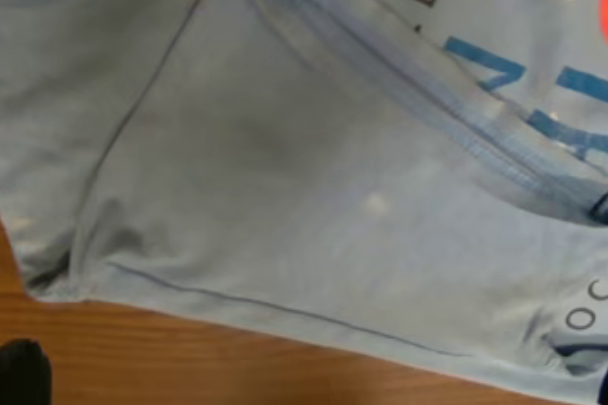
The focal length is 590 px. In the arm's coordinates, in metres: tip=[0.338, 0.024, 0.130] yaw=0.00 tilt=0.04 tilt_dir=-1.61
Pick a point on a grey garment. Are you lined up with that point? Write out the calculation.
Grey garment: pixel (258, 168)
Going straight down, the gripper lands at: (327, 78)
Gap right in the picture ~ -0.028 m
Gap up in the picture ~ -0.039 m
Picture right, in the arm's axes = (cos(yaw), sin(yaw)) = (cos(0.00), sin(0.00)) = (1.000, 0.000)
Picture up, in the arm's axes = (-sin(yaw), cos(yaw)) = (0.000, 1.000)
Move = gap right * picture right + gap up * picture up = -0.028 * (1.000, 0.000) + (-0.039) * (0.000, 1.000) = (-0.028, -0.039) m
Goal = tip + move = (0.338, 0.024) + (-0.028, -0.039) = (0.310, -0.015) m
Length of the move = sqrt((-0.028)**2 + (-0.039)**2) = 0.048 m
Lined up (within 0.02 m)? 0.048 >= 0.02, so no
